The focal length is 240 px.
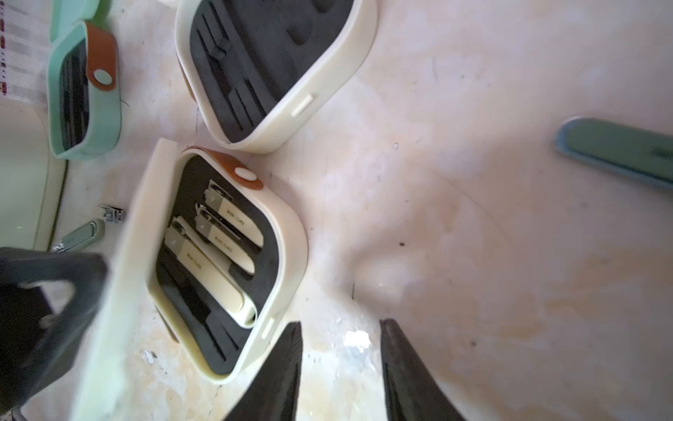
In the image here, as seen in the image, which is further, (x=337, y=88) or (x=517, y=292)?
(x=337, y=88)

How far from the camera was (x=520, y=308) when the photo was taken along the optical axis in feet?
0.289

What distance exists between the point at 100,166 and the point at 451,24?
0.333 metres

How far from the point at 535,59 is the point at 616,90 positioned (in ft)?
0.084

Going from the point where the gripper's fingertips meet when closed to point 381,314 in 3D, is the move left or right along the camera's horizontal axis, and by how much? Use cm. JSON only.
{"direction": "right", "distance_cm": 2.1}

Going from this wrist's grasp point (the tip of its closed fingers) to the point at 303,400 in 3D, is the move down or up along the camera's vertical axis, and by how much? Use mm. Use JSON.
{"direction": "down", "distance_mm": 48}

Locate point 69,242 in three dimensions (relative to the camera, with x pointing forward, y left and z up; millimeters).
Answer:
(259, 294, -36)

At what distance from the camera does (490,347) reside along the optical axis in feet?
0.302

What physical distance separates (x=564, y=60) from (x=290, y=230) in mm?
127

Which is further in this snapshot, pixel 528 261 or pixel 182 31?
pixel 182 31

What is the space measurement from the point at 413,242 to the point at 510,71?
0.237ft

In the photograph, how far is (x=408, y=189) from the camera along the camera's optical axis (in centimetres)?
10.6

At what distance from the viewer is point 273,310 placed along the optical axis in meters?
0.125

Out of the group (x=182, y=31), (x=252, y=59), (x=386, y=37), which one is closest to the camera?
(x=386, y=37)

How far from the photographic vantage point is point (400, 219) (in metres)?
0.108

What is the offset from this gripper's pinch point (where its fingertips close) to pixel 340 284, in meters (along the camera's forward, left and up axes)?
(0.026, -0.002, 0.014)

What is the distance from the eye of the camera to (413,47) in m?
0.105

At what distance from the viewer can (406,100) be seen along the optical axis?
0.106 meters

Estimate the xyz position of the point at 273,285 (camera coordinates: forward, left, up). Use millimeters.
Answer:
(121, 32, -37)

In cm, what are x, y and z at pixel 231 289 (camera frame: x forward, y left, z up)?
(13.3, 5.9, -4.3)

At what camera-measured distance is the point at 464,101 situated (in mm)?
96

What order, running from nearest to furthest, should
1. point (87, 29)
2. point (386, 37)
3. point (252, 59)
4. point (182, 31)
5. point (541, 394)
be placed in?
point (541, 394) < point (386, 37) < point (252, 59) < point (182, 31) < point (87, 29)

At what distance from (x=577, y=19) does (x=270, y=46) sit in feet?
0.419

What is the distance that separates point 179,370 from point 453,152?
0.235 m

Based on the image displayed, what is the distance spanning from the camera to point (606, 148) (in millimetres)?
74

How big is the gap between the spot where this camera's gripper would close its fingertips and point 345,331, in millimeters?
26

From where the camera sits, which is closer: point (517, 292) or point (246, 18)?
point (517, 292)
